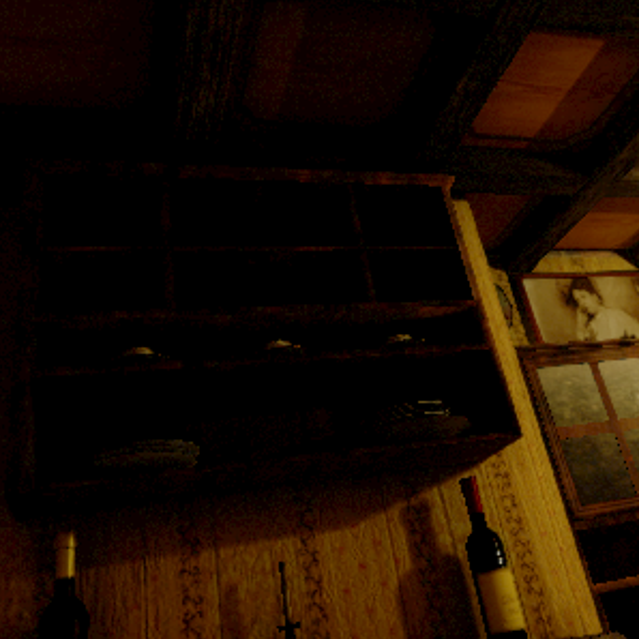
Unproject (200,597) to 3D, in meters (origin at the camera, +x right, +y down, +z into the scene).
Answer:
(-0.30, 0.72, 1.92)

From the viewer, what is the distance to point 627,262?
12.0ft

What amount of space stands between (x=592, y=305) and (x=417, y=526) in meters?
1.84

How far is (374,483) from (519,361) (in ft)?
2.74

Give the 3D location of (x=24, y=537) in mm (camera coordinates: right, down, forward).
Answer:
(-745, 544, 1888)

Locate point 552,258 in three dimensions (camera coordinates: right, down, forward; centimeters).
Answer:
(124, -33, 352)

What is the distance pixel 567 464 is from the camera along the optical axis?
2474 mm

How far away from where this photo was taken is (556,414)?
101 inches

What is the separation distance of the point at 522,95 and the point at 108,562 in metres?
1.98

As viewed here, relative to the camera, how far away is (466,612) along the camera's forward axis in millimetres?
2066

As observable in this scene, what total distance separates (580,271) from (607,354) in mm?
944

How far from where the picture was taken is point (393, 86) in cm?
225

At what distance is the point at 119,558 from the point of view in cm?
192

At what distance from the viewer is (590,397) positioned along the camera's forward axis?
2.62 m

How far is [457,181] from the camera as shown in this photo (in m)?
2.62

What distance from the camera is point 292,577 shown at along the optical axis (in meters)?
2.00

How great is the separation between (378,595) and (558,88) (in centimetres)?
179
